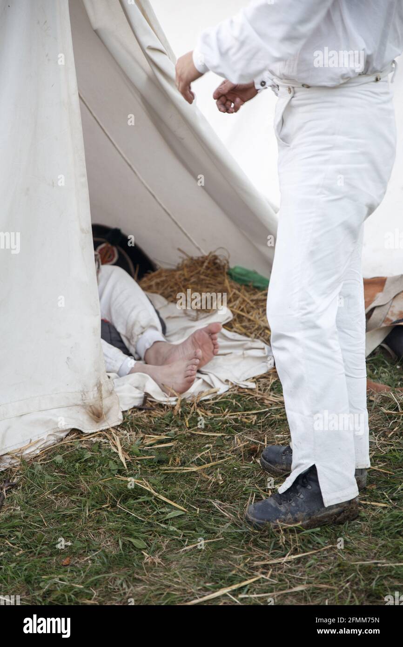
Prompt: Range to the white trousers near 325,269? Roughly is fine. Tell me briefly.
Response: About 2.2 metres.

Prompt: What distance is the black boot near 301,507 from the camera at? Roughly is fine. Tell me briefly.
Response: Approximately 2.3 metres.

Prompt: Quick one: the green cloth or the point at 170,117, which is farther out from the camera? Tell me briefly.
Response: I'd go with the green cloth.

Prompt: Relative to the camera, is the point at 313,144 farther off than the point at 196,130? (yes/no)
Response: No

Prompt: how far away is the point at 78,446 from the camera in this shot
Roughly is fine. Tell me briefly.
Response: Maybe 2.7 metres.

Prompt: Estimate the real-world distance between the point at 313,144 and the white trousers near 325,269. Roughly is fine. Tell me briefly.
Response: Around 0.3 metres.

